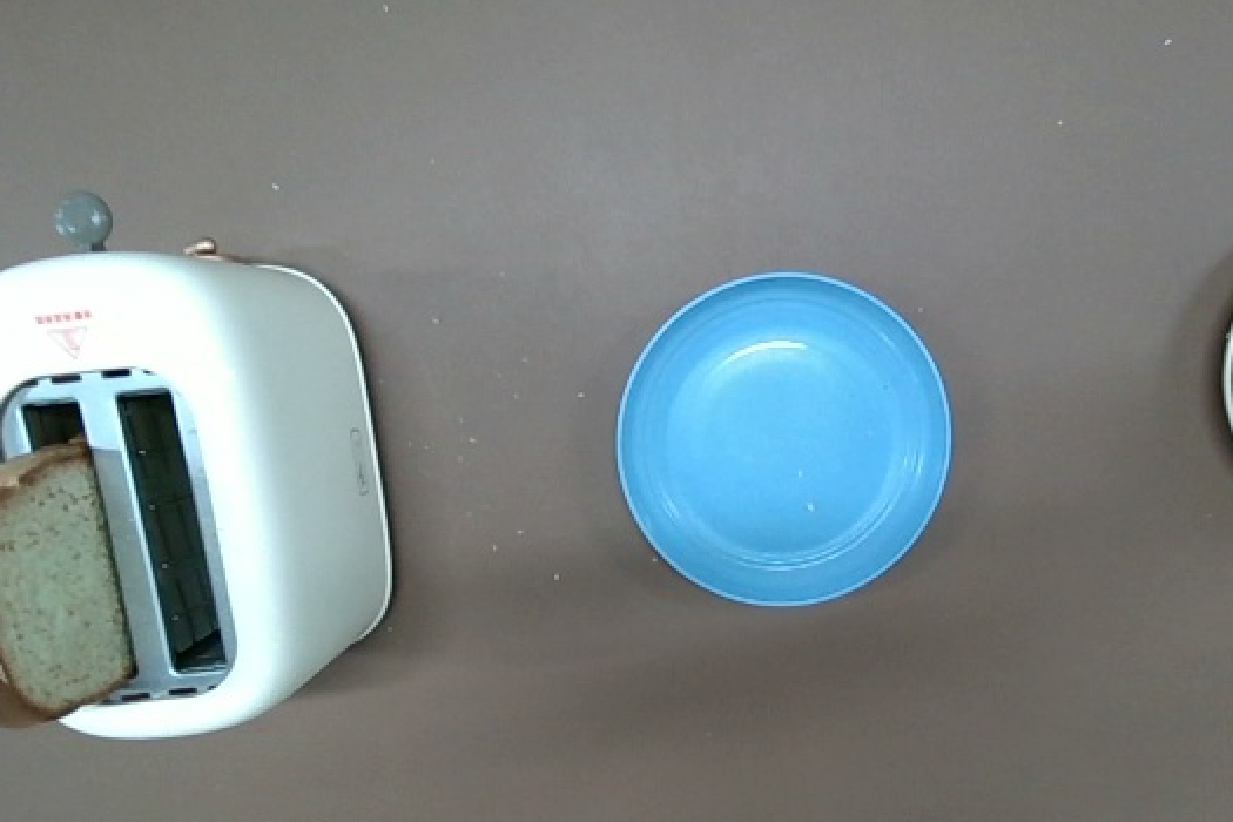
Depth of the bread slice located at (x=36, y=644) from the viewer (cm)?
The bread slice located at (x=36, y=644) is at a depth of 36.1 cm.
Depth of the toaster from the viewer (cm)?
The toaster is at a depth of 39.3 cm.
Depth of the blue plate from the viewer (cm)?
The blue plate is at a depth of 55.4 cm.
